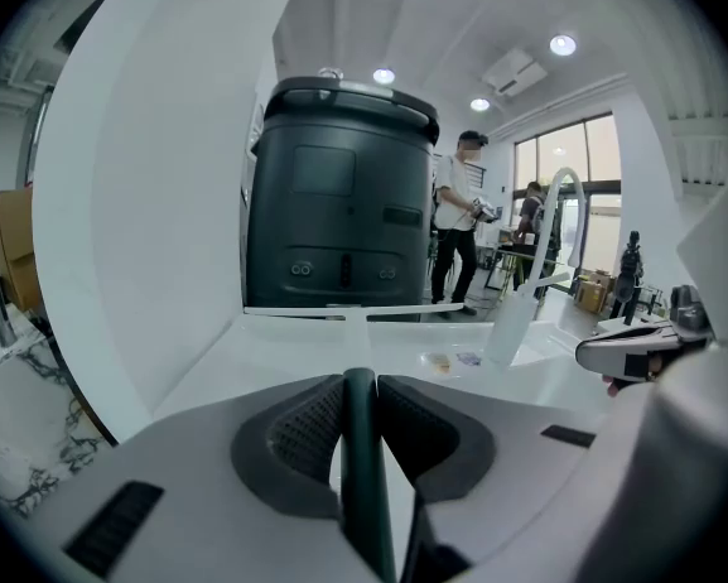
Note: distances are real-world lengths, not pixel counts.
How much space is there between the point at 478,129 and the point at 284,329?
7.353m

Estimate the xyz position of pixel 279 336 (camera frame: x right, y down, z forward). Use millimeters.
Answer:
(-126, 68, 267)

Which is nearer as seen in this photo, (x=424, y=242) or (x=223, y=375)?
(x=223, y=375)

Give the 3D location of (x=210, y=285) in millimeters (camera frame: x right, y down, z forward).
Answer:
(-207, -6, 213)

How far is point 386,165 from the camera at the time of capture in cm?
43.4

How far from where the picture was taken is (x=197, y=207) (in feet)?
0.548

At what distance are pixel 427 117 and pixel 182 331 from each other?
0.672 m

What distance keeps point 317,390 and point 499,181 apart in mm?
7064

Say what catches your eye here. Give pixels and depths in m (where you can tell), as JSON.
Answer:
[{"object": "blade", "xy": [356, 313]}, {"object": "dark strip", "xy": [362, 468]}, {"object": "black bin", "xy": [338, 202], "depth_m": 0.436}]

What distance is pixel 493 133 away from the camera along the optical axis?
4.042m

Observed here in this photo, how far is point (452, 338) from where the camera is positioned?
0.317m

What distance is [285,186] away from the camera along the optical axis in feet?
1.327

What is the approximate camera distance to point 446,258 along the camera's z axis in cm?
164.9

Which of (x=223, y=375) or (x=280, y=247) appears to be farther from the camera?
(x=280, y=247)

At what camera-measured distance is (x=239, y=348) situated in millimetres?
228

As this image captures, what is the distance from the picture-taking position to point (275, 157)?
0.383 metres

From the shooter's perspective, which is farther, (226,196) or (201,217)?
(226,196)

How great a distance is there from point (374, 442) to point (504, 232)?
138.99 inches
